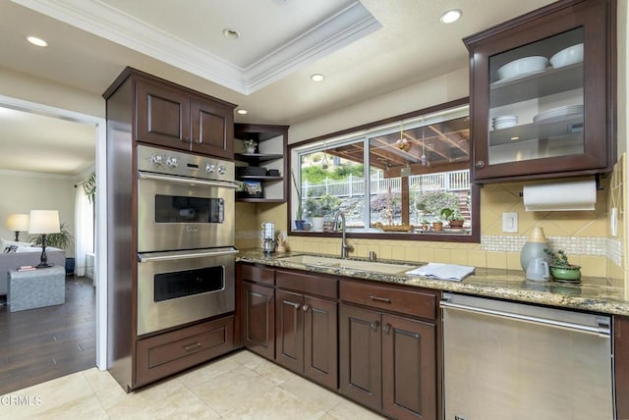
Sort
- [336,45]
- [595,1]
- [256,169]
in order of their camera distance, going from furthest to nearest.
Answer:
[256,169] → [336,45] → [595,1]

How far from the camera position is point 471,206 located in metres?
2.08

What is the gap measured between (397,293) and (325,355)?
0.73 metres

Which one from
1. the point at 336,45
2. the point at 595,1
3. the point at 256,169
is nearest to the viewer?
the point at 595,1

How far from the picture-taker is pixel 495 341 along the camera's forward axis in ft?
4.56

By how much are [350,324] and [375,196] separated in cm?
119

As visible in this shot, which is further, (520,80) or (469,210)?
(469,210)

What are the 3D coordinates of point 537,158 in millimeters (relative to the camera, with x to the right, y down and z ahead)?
(1147, -266, 1544)

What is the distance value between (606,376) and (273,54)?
2486mm

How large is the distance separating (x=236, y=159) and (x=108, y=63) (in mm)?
1505

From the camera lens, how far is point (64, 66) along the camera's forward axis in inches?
80.2

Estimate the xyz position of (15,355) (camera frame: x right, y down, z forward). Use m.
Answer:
(-2.68, 1.31, 2.68)

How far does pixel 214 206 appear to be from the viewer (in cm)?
255

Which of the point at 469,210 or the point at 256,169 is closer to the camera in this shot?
the point at 469,210

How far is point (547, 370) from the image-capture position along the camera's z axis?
126 centimetres

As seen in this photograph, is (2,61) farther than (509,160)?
Yes

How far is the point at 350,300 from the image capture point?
192 cm

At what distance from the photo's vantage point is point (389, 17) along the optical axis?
1.57m

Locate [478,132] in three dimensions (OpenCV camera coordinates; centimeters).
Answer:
(93, -44, 170)

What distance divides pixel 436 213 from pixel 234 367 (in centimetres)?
206

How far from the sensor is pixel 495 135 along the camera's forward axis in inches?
65.5

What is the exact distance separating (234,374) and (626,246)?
2478mm

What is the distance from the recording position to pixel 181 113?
235 cm
